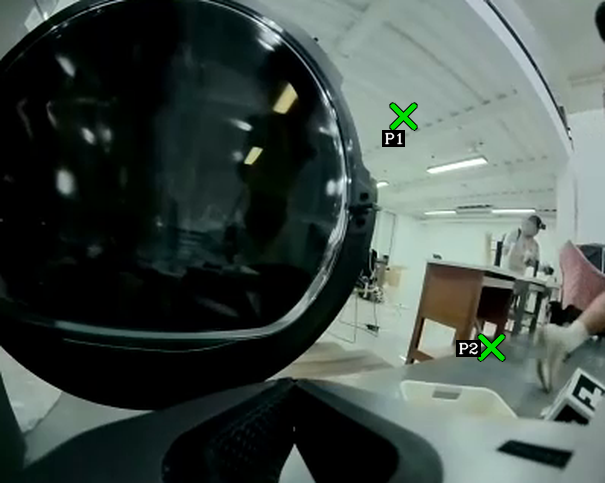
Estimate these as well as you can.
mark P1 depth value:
3.23 meters
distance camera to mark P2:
1.11 meters
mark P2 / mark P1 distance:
3.34 meters
